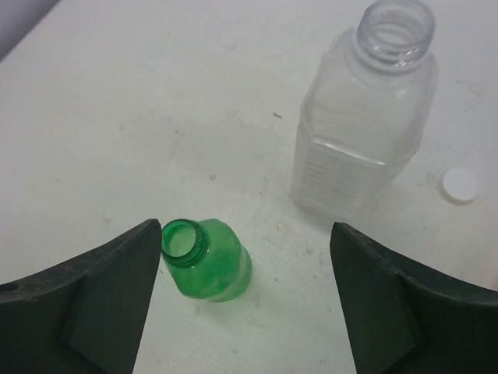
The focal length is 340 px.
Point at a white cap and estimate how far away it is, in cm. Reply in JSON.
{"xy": [459, 184], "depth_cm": 35.9}
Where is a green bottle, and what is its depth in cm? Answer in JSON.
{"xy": [204, 253], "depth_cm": 20.6}
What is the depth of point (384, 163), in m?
0.225
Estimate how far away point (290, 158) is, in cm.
39.2
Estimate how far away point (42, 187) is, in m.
0.399
